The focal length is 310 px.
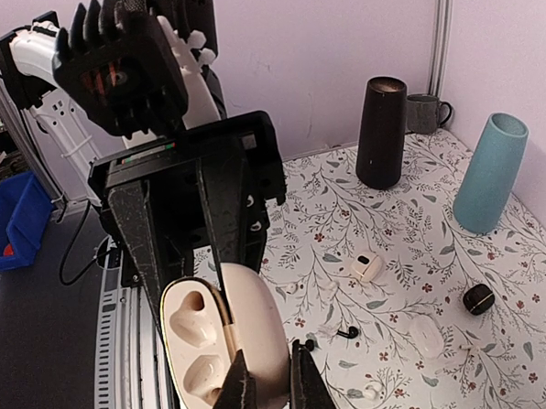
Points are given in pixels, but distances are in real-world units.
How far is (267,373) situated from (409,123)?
2.606ft

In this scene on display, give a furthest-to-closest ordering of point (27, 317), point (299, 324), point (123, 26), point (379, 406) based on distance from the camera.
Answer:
point (27, 317) > point (299, 324) > point (379, 406) > point (123, 26)

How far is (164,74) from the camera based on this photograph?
0.090 metres

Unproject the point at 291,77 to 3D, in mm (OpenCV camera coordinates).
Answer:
(41, -278, 644)

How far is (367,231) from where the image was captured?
21.34 inches

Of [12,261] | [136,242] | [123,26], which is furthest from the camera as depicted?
[12,261]

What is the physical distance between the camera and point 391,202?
1.909 ft

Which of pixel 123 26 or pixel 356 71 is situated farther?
pixel 356 71

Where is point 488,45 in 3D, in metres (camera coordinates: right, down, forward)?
(0.462, -0.338, 0.496)

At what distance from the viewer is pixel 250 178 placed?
136mm

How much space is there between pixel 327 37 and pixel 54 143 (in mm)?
662

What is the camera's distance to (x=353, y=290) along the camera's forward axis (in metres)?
0.464

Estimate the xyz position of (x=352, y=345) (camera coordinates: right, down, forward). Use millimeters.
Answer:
(112, 199, 402)

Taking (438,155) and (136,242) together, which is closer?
(136,242)

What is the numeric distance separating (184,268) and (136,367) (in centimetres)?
36.0

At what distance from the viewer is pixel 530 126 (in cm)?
46.0

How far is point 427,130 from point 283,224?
1.525 feet

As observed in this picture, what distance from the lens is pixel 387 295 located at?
1.473 feet

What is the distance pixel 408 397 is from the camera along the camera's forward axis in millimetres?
333

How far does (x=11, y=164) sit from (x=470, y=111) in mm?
1509

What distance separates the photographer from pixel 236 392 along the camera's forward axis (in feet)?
0.220

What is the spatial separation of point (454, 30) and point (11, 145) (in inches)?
60.49

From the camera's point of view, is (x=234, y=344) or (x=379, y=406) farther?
(x=379, y=406)
